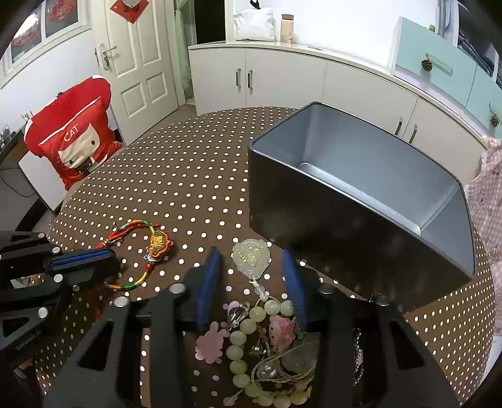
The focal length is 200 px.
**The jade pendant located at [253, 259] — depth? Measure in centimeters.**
12.2 centimeters

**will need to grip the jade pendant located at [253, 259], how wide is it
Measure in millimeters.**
26 millimeters

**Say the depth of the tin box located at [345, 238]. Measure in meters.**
0.084 meters

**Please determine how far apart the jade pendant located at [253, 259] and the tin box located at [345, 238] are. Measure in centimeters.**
6.0 centimeters

